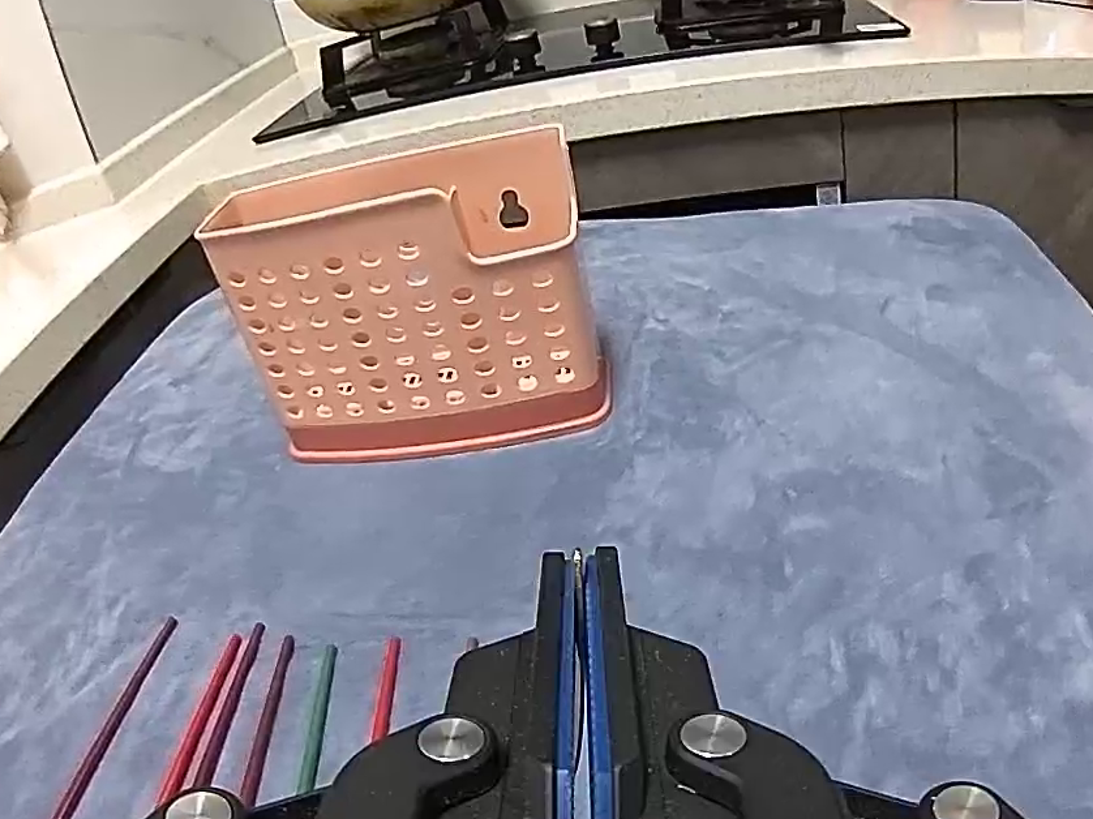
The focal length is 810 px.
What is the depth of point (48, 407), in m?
0.56
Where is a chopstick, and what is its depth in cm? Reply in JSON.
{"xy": [115, 719], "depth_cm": 30.4}
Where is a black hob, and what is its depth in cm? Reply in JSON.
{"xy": [708, 12], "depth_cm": 91.5}
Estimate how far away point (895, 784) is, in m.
0.23
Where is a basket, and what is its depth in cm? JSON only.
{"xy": [404, 300], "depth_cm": 37.9}
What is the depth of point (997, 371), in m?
0.40
